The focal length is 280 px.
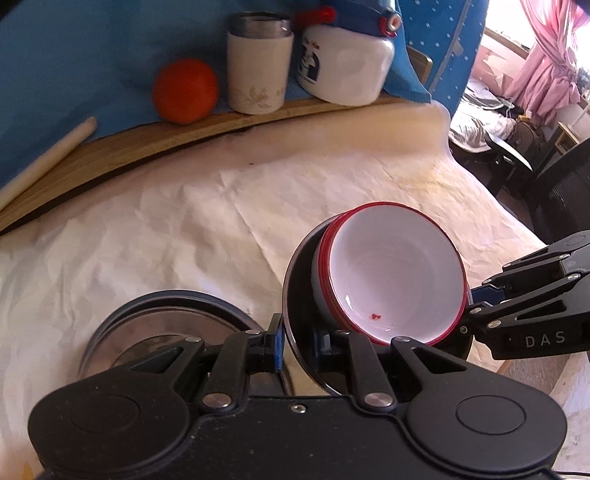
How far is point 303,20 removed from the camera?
23.2 centimetres

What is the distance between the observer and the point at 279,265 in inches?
9.83

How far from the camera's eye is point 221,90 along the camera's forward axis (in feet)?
0.866

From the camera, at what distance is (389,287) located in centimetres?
16.1

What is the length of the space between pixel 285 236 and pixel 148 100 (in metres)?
0.222

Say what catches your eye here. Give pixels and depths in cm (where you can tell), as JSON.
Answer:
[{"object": "dark metal plate", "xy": [295, 295], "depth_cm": 14.1}, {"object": "white jar", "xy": [344, 63], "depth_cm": 24.8}, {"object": "pale stick", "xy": [48, 158]}, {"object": "white cup", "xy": [257, 70], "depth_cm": 22.6}]

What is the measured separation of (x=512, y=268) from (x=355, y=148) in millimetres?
265

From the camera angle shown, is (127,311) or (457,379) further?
(127,311)

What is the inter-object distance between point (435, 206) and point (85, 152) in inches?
16.68

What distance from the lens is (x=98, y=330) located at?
168 millimetres

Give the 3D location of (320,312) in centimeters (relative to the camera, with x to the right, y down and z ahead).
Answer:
(1.2, 2.9, 13.6)

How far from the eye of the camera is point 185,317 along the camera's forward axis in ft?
0.627

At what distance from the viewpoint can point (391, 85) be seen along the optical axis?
337 millimetres

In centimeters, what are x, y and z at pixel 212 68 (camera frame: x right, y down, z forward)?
(-9.5, -20.5, 24.4)

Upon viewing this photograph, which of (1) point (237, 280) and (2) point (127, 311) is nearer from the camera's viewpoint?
(2) point (127, 311)

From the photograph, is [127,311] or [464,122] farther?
[464,122]

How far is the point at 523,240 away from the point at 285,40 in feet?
1.281

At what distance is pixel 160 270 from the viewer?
0.235 m
